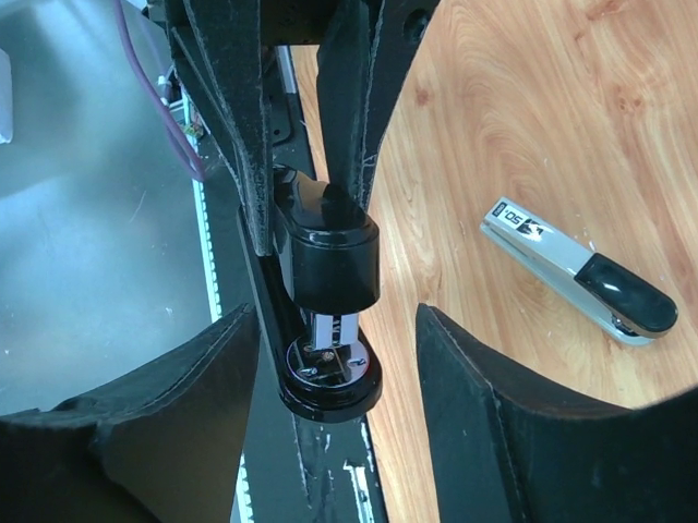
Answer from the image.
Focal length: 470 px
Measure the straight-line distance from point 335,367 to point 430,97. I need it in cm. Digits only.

35.1

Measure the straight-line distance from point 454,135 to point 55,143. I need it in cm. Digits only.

47.0

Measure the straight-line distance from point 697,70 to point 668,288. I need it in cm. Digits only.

17.9

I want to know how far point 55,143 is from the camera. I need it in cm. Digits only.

55.2

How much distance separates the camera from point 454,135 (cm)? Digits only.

42.3

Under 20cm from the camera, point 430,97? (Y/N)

N

